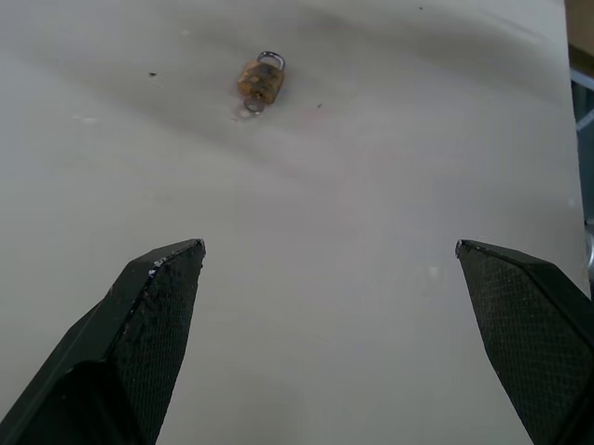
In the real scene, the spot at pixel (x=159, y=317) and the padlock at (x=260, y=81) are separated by 0.18 meters, point to point.
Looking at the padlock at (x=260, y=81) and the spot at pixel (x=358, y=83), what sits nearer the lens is the padlock at (x=260, y=81).
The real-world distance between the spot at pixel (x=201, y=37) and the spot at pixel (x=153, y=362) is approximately 0.23 meters.
